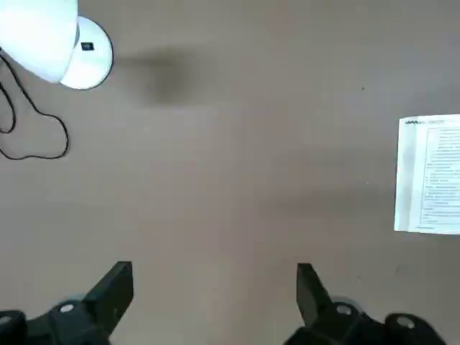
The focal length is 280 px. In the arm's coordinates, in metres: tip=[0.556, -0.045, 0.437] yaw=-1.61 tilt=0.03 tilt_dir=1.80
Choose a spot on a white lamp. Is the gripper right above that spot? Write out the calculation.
White lamp: at (54, 42)
Going straight down, the gripper lands at: (236, 172)
Gap right in the picture: about -0.189 m
Gap up in the picture: about 0.174 m
Picture right, in the arm's axes = (cos(yaw), sin(yaw)) = (cos(-1.61), sin(-1.61)) = (-0.039, -0.999)
Picture up, in the arm's axes = (-sin(yaw), cos(yaw)) = (0.999, -0.039)
Move = gap right * picture right + gap up * picture up = -0.189 * (-0.039, -0.999) + 0.174 * (0.999, -0.039) = (0.181, 0.182) m
New position = tip + move = (0.556, -0.045) + (0.181, 0.182) = (0.737, 0.137) m
Distance to move = sqrt(0.181^2 + 0.182^2) = 0.257 m
Lined up (within 0.02 m)? 0.257 >= 0.02, so no
